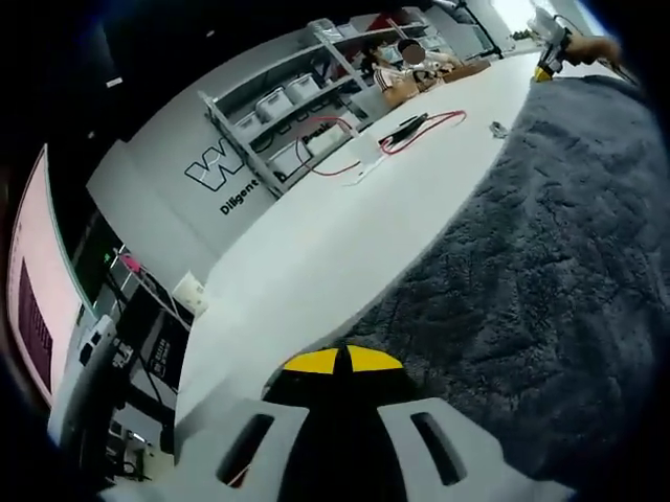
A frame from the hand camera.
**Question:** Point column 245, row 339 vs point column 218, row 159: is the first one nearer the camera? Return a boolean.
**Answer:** true

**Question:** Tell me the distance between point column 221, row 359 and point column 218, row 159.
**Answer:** around 2.24 meters

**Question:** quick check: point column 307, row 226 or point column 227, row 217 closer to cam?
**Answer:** point column 307, row 226

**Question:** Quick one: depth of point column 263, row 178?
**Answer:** around 2.09 meters

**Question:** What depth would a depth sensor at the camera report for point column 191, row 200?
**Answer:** around 1.78 meters

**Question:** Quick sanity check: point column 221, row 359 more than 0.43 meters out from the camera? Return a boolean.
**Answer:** false

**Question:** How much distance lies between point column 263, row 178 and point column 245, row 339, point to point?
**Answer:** around 2.17 meters

